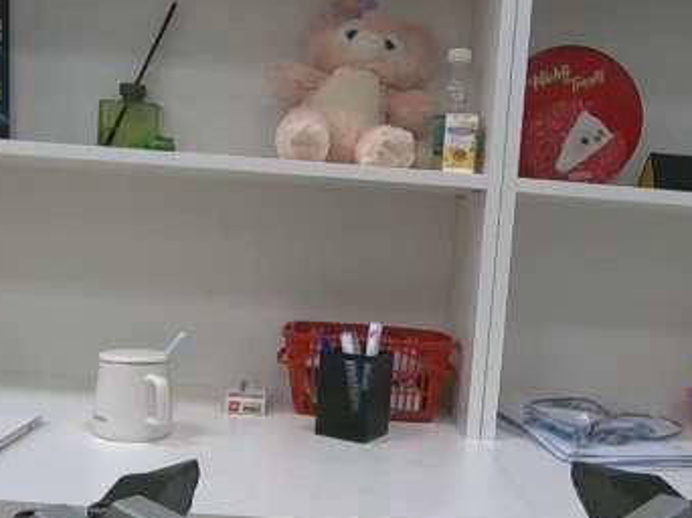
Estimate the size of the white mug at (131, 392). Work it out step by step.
Real size ≈ 10.7 cm
Opposite edges: (131, 349), (131, 442)
Apparent size = 442 − 349 = 93 px
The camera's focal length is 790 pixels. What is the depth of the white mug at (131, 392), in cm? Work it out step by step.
Distance = focal length × real size / apparent size = 790 × 10.7 / 93 = 90.9 cm
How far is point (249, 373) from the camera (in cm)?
127.2
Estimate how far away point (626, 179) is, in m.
1.25
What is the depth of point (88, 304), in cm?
125.9
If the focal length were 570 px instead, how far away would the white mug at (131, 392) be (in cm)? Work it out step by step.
Distance = focal length × real size / apparent size = 570 × 10.7 / 93 = 65.6 cm
